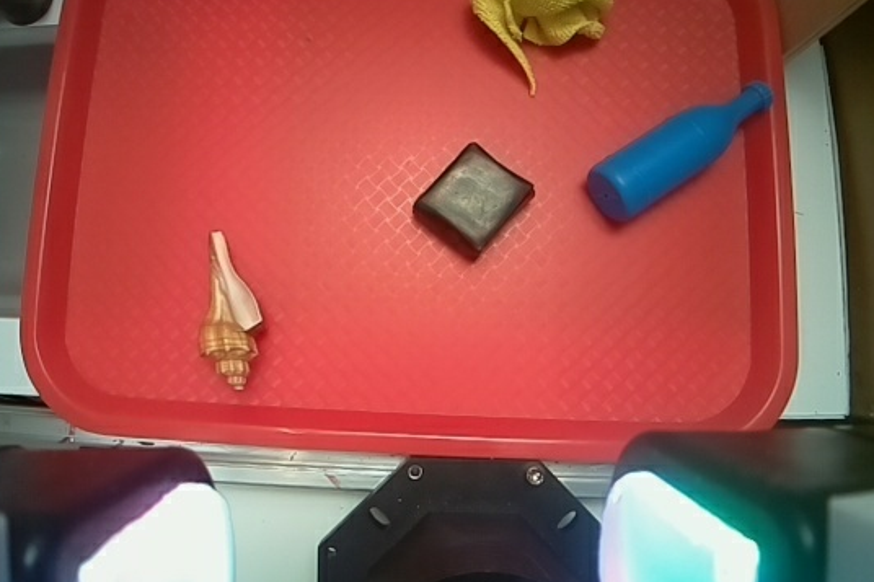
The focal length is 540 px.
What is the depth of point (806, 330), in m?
0.290
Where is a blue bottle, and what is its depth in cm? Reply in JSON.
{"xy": [626, 183], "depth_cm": 26.9}
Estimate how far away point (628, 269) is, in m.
0.292
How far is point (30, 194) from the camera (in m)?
0.308
